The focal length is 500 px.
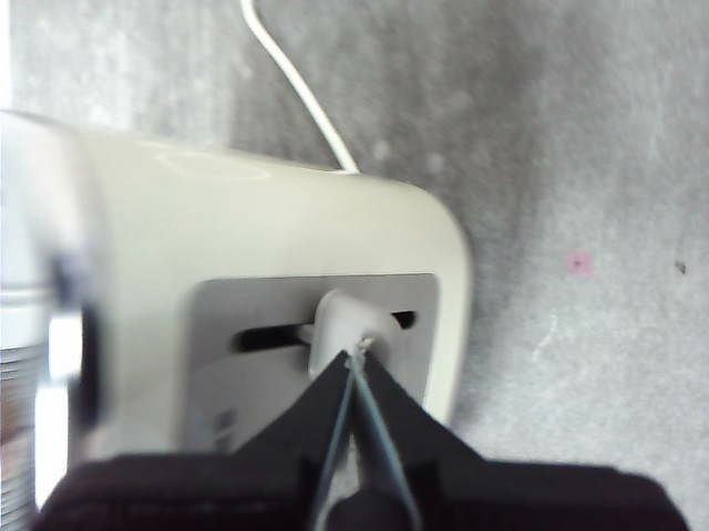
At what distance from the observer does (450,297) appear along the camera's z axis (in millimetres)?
206

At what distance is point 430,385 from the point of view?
8.18 inches

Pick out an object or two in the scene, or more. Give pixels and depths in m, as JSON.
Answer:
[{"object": "button", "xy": [348, 323], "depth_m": 0.142}]

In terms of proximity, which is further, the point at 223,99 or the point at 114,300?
the point at 223,99

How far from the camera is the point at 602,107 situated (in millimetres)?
196

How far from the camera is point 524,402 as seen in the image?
0.224m

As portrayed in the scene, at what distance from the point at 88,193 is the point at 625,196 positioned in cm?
18.0

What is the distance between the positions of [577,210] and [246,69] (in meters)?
0.261

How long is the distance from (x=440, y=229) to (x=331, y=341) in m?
0.087

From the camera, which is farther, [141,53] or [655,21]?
[141,53]

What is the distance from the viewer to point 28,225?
10.8cm

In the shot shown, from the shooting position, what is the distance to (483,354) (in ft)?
0.778

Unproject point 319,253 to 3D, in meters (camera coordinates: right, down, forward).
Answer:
(-0.014, -0.003, 0.154)

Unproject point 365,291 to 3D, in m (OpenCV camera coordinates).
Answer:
(0.001, 0.009, 0.167)

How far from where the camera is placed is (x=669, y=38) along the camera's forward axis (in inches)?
7.02

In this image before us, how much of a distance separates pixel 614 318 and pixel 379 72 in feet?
0.564

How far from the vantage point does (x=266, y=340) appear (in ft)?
0.464

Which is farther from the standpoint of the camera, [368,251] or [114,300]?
[368,251]
